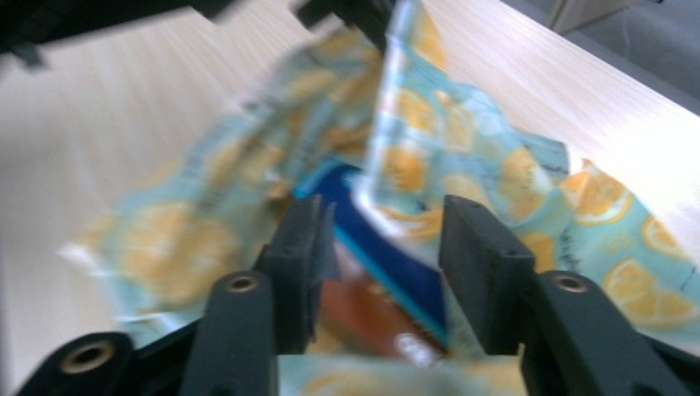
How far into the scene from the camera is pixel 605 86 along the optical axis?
374mm

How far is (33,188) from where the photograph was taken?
0.301m

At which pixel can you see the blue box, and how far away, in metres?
[388,248], 0.209 metres

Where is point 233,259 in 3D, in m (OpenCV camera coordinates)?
(-0.073, 0.040, 0.228)

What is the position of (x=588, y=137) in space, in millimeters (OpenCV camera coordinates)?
(224, -56, 334)

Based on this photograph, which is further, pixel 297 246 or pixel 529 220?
pixel 529 220

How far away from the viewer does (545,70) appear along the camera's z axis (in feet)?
1.277

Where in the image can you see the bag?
[405,165]

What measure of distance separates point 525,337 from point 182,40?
1.528 feet

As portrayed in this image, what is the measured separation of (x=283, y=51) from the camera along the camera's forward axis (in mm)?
403

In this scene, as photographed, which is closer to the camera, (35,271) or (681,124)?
(35,271)

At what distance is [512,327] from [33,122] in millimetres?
444

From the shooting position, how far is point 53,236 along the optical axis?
27.6 centimetres

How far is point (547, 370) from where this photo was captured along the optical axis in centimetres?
6.7

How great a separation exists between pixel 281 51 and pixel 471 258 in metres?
0.380

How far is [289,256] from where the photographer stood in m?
0.072

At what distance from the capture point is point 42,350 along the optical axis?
0.231 meters

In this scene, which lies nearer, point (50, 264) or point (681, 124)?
point (50, 264)

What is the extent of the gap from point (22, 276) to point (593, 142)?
481 millimetres
